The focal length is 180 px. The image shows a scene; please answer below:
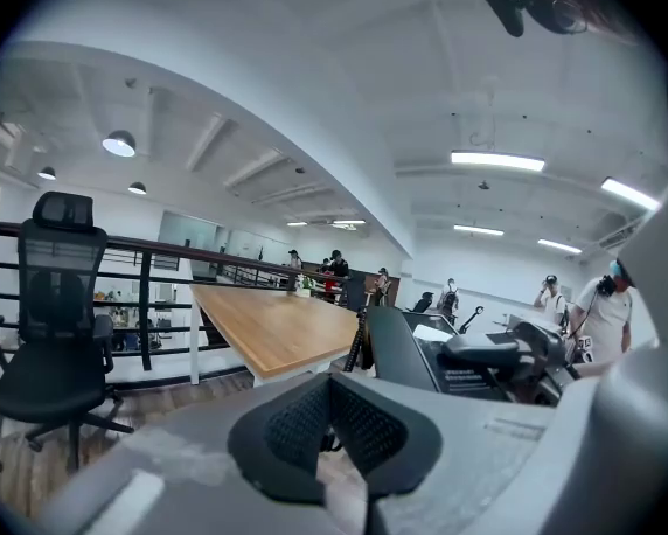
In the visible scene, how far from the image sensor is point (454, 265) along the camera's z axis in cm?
489.6

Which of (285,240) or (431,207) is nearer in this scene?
(431,207)

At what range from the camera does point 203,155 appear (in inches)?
162.89

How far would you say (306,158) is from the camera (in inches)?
71.86

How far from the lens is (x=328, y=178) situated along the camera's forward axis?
2184mm

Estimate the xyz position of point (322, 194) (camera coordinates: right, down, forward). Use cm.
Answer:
(-32.7, -229.2, 536.4)

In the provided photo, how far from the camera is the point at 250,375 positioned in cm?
131.6

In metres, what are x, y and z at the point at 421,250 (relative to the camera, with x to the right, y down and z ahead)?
(2.873, -0.589, 5.594)

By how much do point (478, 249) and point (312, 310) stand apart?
5732mm

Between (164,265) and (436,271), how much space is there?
8965 mm

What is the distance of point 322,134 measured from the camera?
187.6cm

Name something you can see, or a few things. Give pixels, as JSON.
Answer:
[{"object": "telephone", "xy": [418, 353]}]

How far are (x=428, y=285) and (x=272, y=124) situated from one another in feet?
18.259

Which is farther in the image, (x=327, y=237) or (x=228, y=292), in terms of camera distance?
(x=327, y=237)

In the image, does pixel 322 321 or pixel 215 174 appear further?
pixel 215 174

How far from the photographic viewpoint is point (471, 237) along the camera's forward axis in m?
4.774

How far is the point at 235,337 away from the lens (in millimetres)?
481

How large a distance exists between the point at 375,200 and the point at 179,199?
6143 mm
